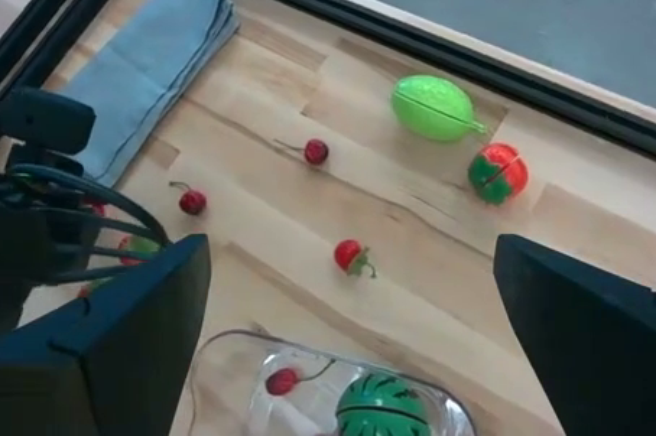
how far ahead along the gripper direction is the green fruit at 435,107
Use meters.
Something like 0.273 m.
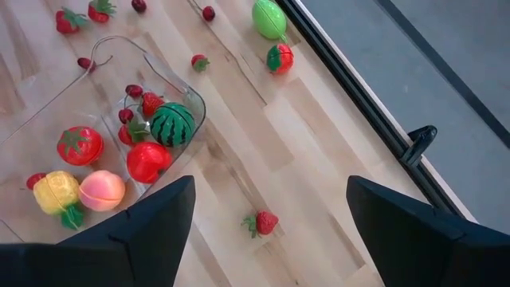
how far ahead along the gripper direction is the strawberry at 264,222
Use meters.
Something like 0.196 m.
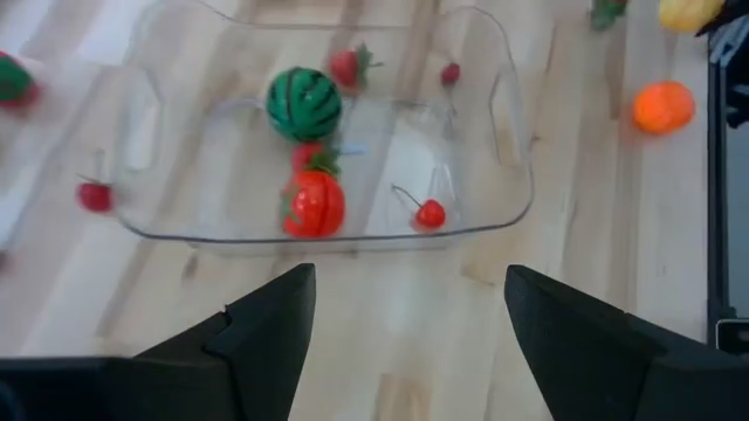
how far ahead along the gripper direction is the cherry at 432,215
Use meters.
Something like 0.202 m.
